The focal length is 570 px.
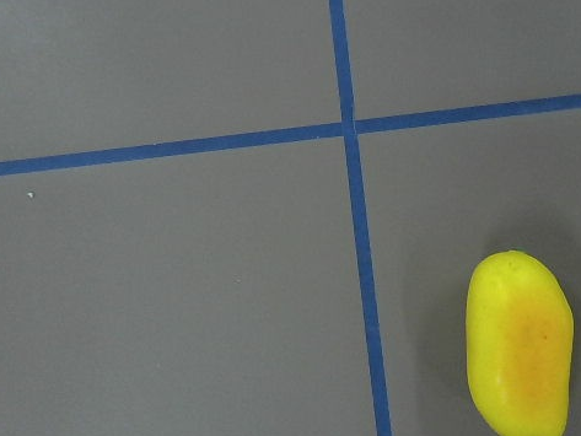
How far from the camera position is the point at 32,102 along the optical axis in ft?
1.322

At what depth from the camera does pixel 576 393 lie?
1.246 feet

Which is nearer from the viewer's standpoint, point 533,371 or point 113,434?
point 533,371

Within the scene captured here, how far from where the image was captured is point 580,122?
37.6 cm

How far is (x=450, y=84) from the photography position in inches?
15.02

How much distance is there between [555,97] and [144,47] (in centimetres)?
28.3

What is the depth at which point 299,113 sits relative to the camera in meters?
0.389

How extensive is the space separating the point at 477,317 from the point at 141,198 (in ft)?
0.768

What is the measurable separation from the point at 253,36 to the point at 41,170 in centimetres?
17.6

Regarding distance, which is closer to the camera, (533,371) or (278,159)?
(533,371)

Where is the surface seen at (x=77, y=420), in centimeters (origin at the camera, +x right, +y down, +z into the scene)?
(-14.8, 14.1, 40.5)

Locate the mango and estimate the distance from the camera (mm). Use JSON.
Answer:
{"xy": [520, 349], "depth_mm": 327}

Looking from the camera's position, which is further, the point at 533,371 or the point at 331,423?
the point at 331,423

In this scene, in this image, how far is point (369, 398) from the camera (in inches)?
15.35

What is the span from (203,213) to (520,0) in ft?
0.851

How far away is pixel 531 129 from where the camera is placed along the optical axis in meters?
0.378

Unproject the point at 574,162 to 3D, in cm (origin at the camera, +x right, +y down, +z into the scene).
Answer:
(19.0, -3.7, 37.6)

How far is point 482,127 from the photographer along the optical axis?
0.381 metres
